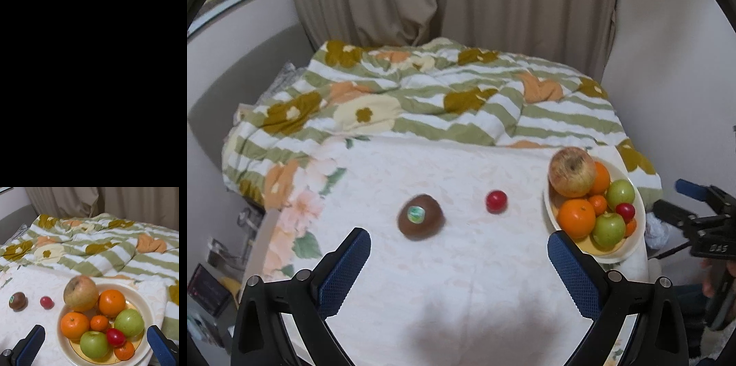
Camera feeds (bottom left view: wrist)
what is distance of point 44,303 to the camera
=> 293mm
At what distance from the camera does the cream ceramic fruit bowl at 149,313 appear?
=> 209mm
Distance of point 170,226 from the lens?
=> 988mm
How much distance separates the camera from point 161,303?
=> 239mm
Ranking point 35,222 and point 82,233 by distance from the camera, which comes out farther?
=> point 35,222
